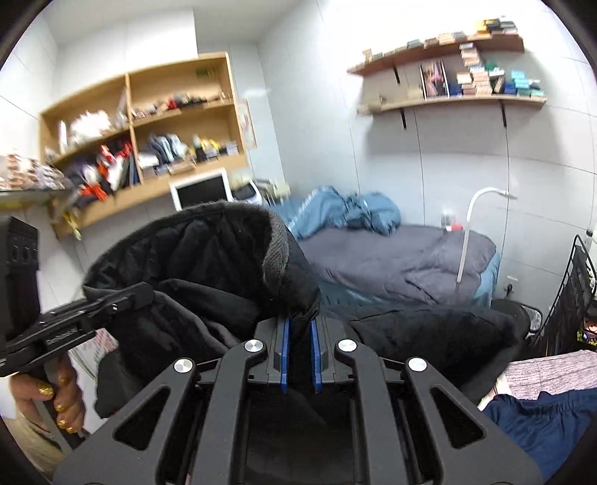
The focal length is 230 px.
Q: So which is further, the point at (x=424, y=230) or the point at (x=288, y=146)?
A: the point at (x=288, y=146)
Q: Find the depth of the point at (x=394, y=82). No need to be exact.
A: 119 cm
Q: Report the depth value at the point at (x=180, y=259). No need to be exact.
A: 18 cm
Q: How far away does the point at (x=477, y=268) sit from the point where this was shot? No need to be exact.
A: 76 cm
